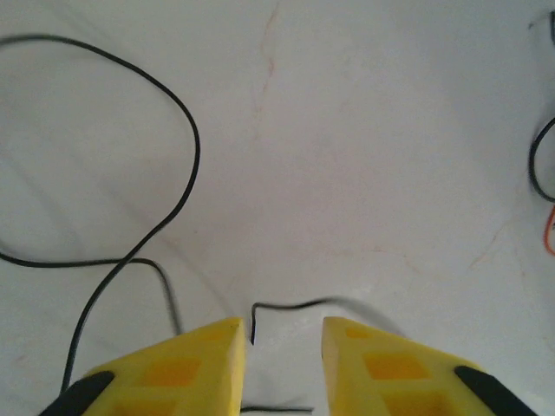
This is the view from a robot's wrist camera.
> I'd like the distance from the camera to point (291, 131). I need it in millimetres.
146 mm.
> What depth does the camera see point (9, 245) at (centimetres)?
Around 11.4 cm.
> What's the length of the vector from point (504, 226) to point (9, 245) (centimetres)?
I get 23.4 cm.
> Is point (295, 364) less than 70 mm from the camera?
no
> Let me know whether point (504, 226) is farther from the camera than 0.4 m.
no
